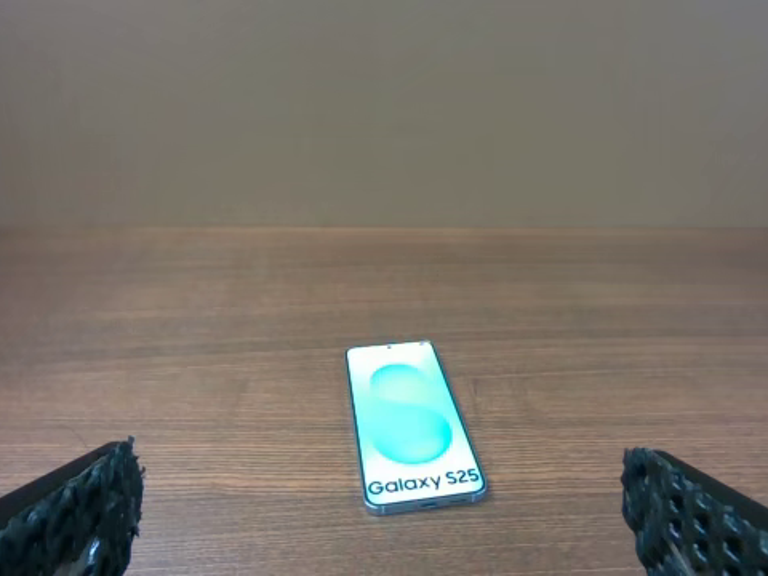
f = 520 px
What's the grasp width for the phone located at x=421, y=472 in centimeters?
6.9 cm.

Distance of the phone located at x=421, y=472 from the lens in centimeters?
29.9 cm.

